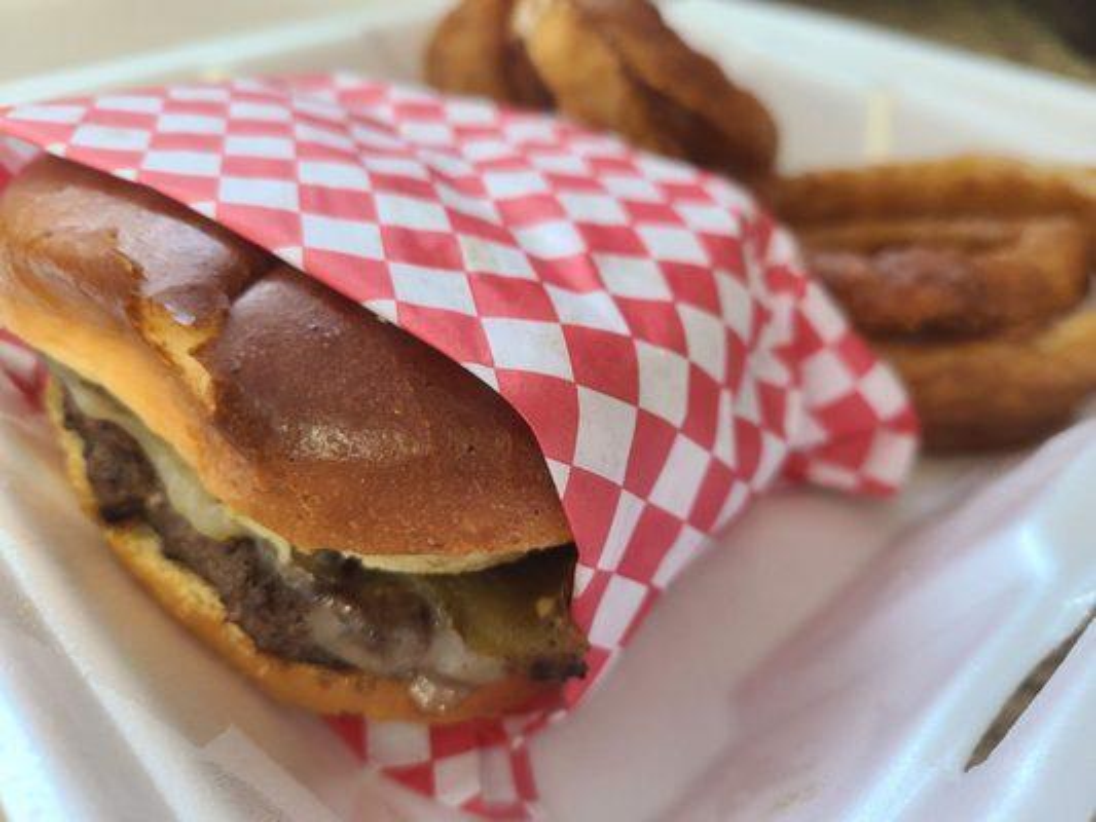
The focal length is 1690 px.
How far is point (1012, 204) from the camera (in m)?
0.423
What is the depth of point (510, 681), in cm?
32.7
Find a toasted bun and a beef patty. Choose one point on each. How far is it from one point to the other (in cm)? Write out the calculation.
Toasted bun: at (243, 648), depth ≈ 32.0 cm
Beef patty: at (344, 584), depth ≈ 31.6 cm
Difference across the image ≈ 2.3 cm
Depth difference = 32.0 - 31.6 = 0.4 cm
Distance = √(difference across the image² + depth difference²) = √(2.3² + 0.4²) = 2.3 cm
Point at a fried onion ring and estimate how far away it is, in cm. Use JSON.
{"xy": [951, 272], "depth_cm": 39.6}
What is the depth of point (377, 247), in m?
0.305
